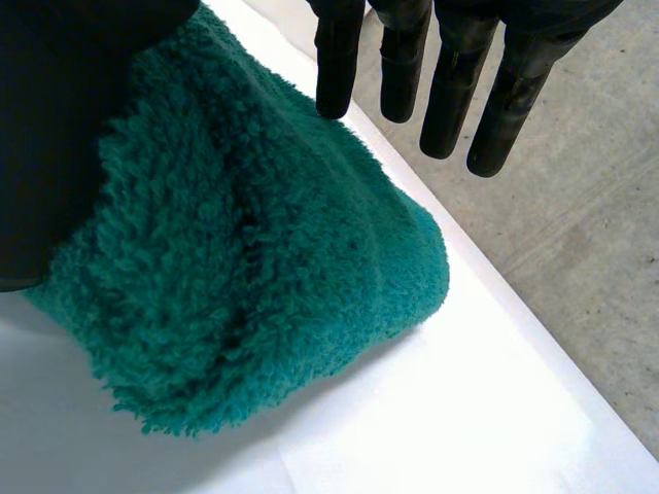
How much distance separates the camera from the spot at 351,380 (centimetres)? 16.8 centimetres
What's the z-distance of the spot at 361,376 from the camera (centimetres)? 17.4 centimetres
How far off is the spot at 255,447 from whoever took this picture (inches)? 4.6 inches
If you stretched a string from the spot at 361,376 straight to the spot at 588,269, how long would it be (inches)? 19.6 inches
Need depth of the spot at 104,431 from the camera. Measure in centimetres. 9.6 centimetres
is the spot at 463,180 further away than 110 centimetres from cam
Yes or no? no
